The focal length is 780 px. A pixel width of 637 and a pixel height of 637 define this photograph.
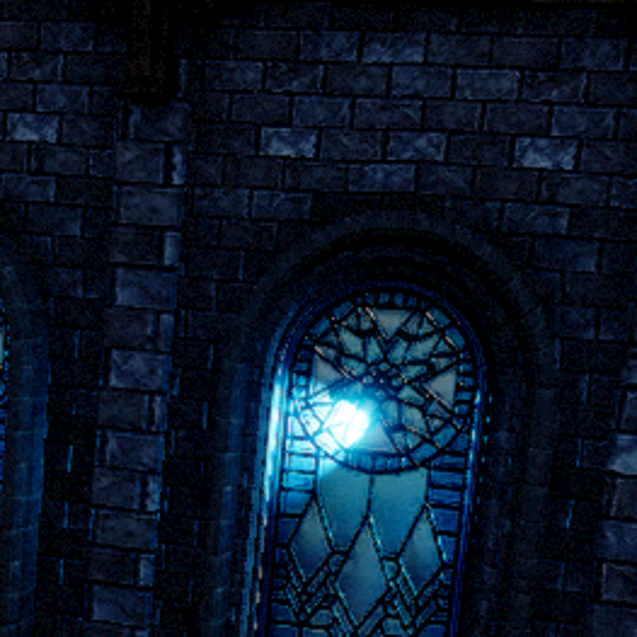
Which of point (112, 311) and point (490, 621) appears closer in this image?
point (490, 621)

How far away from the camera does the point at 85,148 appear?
15.8 feet

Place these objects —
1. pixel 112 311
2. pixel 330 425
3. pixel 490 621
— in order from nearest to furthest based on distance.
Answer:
pixel 490 621 → pixel 112 311 → pixel 330 425

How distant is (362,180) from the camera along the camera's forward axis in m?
4.68

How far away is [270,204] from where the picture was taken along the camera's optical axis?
4.71 meters

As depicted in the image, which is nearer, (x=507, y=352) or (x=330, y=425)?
(x=507, y=352)

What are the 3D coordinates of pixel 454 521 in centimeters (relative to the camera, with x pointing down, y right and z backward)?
(131, 85, -485)

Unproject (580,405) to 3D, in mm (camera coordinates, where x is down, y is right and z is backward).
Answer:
(522, 1461, -4491)

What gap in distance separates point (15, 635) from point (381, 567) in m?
2.34

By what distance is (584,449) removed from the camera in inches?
176

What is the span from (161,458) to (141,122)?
198 centimetres

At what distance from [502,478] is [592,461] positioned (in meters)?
0.51

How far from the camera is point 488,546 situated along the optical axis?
4.45m

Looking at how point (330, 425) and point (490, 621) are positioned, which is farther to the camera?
point (330, 425)

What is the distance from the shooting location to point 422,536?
4857 mm

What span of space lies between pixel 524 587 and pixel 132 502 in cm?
232

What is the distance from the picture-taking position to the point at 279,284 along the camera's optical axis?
4.41 meters

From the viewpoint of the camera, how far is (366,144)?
185 inches

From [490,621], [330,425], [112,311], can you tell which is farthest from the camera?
[330,425]

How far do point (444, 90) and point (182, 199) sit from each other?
1.60 m

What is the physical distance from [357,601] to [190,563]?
1138 mm

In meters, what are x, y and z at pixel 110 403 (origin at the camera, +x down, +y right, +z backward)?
(0.53, -1.27, -4.60)

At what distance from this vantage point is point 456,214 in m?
4.63
